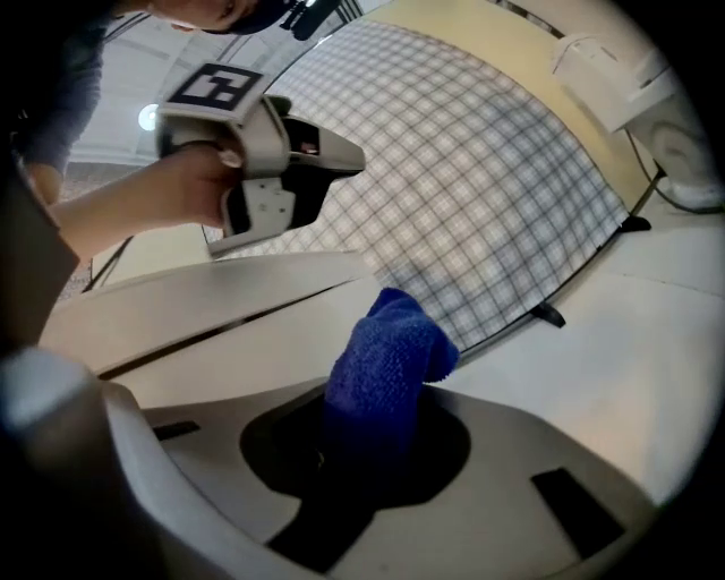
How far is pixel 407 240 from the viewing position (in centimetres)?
48.8

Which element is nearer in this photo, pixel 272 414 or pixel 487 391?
pixel 272 414

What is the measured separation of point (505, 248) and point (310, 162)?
514 mm

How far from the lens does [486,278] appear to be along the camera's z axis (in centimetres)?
42.3

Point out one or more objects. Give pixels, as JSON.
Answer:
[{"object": "blue cloth", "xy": [385, 357]}]

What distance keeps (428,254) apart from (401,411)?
46.9cm

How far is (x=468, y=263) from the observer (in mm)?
437

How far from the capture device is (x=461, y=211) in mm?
419

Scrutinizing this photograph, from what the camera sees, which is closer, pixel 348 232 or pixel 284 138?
pixel 284 138

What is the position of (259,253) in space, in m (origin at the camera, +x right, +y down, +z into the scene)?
(-0.465, -0.169, 0.683)

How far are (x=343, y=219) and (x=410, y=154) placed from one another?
0.296 metres

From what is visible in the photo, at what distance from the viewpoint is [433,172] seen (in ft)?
1.388

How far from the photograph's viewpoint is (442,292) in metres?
0.477

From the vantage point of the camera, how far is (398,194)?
473 mm

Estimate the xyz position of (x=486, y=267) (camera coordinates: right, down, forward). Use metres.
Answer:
(0.341, -0.065, 0.419)

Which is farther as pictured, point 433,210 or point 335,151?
point 433,210

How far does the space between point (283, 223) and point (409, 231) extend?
43.8 cm

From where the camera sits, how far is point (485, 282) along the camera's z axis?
42.6 cm
